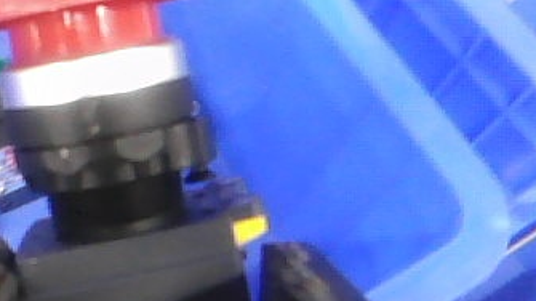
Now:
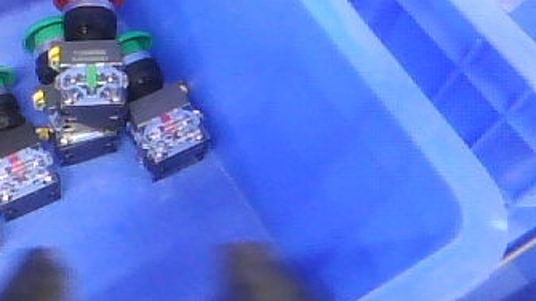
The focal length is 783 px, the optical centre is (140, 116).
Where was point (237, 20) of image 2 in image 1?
[235, 12]
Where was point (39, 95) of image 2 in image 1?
hidden
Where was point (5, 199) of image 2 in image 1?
[0, 191]
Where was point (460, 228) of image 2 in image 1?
[461, 226]
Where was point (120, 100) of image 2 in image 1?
hidden
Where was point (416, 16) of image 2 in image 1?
[417, 10]
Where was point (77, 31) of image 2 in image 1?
hidden
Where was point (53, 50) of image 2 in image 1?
hidden
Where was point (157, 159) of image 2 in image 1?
hidden
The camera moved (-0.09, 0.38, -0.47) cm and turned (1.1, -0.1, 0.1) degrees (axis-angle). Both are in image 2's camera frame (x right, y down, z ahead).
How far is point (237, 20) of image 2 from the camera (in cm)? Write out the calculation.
In image 1: (235, 12)
Lens distortion: small
Corrected for the turn = (235, 12) rotated by (-1.1, 0.1, -0.1) degrees = (236, 27)
Disparity in y = 27 - 20 = 7 px, too small to triangulate
Depth ≈ 34.6 cm
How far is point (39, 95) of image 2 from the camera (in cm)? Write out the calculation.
In image 1: hidden, so can't triangulate
Depth ≈ 42.6 cm
